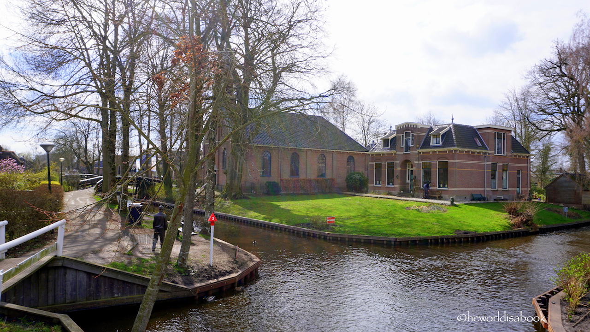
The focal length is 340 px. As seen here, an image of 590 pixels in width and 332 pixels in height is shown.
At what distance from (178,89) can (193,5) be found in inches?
86.3

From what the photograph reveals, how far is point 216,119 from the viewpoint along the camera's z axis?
636 cm

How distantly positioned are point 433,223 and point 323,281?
10440mm

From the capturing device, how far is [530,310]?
8539 mm

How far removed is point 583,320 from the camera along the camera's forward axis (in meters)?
6.72

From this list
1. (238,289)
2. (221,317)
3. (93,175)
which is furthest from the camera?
(93,175)

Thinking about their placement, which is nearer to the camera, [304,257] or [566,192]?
[304,257]

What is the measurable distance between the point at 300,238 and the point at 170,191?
13.4 meters

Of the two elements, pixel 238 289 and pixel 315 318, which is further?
pixel 238 289

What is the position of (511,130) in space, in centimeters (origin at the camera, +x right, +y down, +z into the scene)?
(1799, -293, 2797)

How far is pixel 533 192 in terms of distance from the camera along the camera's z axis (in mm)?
33188

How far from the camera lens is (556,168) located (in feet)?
128

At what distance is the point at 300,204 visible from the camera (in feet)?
81.3

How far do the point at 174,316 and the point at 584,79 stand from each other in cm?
3176

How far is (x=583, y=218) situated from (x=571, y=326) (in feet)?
79.2

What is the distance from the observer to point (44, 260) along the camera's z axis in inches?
283

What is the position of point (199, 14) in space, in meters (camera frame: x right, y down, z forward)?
(-1.61, -2.55, 5.67)

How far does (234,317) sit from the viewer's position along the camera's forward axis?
7.81 m

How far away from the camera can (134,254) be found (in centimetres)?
952

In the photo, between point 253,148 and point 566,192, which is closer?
point 253,148

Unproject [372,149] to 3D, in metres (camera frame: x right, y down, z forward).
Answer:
(7.84, -1.70, 33.94)

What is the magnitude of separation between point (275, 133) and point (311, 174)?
7.37 metres

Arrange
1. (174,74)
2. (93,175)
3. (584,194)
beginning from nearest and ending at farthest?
(174,74)
(584,194)
(93,175)
